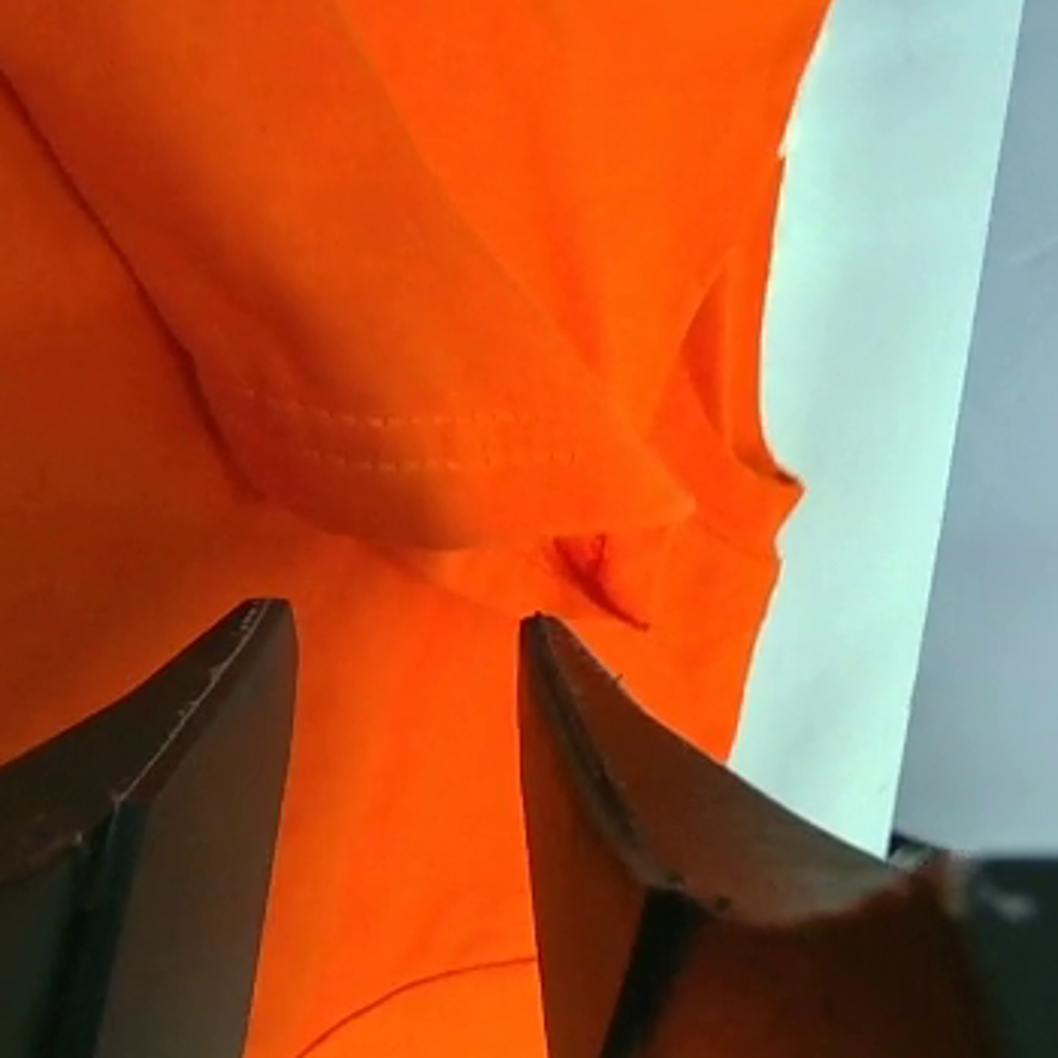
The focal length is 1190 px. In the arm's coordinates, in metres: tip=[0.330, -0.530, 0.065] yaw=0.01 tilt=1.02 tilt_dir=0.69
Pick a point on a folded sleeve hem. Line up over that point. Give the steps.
Folded sleeve hem: pixel (418, 439)
Spot straight below the gripper: (221, 571)
Offset right in the image ≈ 0.012 m
Offset up in the image ≈ 0.022 m
Image right, in the arm's axes = (cos(yaw), sin(yaw)) = (cos(0.01), sin(0.01)) = (1.000, 0.010)
Image up, in the arm's axes = (-sin(yaw), cos(yaw)) = (-0.010, 1.000)
Move = offset right × image right + offset up × image up = 0.012 × (1.000, 0.010) + 0.022 × (-0.010, 1.000) = (0.012, 0.022) m
Target = tip + move = (0.330, -0.530) + (0.012, 0.022) = (0.342, -0.508) m
Length of the move = √(0.012² + 0.022²) = 0.025 m
Lined up to begin with (within 0.02 m)? 0.025 ≥ 0.02, so no
